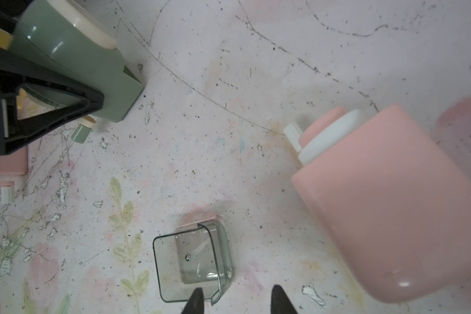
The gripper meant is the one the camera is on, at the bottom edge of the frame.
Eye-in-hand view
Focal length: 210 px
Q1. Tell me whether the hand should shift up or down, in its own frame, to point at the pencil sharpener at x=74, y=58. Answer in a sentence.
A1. It's up in the gripper's frame.

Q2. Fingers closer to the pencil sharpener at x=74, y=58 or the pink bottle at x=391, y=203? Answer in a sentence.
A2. The pink bottle sits closer.

